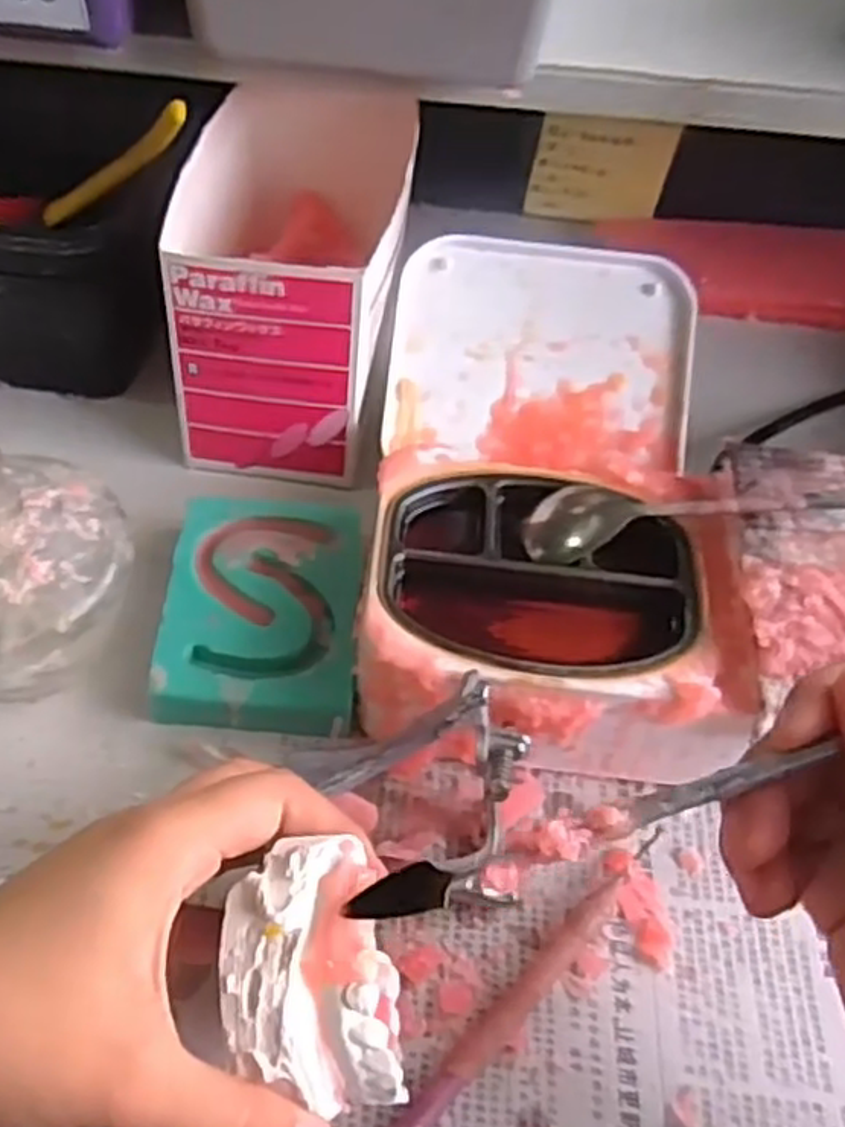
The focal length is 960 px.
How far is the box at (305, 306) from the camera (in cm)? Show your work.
Edge pixels: (306, 81), (247, 473)
Physical span ≈ 17.9 cm
Span in pixels = √((306 - 247)² + (473 - 81)²) = 396 px
Depth = focal length × physical span / span in pixels = 960 × 17.9 / 396 = 43.4 cm
